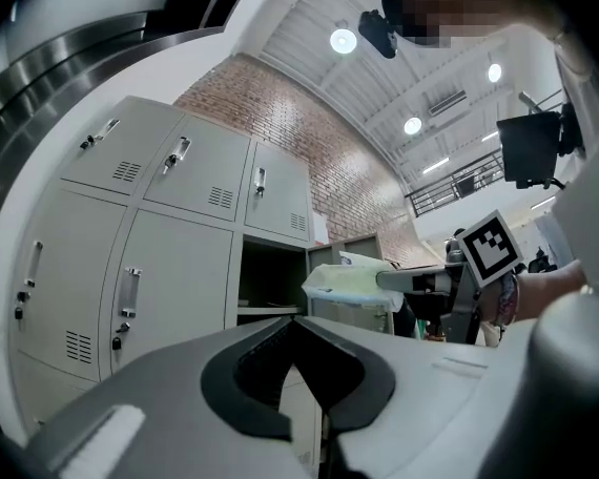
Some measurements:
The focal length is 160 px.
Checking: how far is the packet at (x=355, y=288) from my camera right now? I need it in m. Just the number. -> 0.241
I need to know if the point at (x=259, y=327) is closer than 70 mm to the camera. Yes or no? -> no
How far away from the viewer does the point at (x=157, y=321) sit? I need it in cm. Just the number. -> 23.7
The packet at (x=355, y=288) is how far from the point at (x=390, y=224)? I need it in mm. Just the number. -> 2912
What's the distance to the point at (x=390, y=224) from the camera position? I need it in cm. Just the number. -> 267.8
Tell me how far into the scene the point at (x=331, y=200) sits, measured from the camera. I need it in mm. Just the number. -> 1594
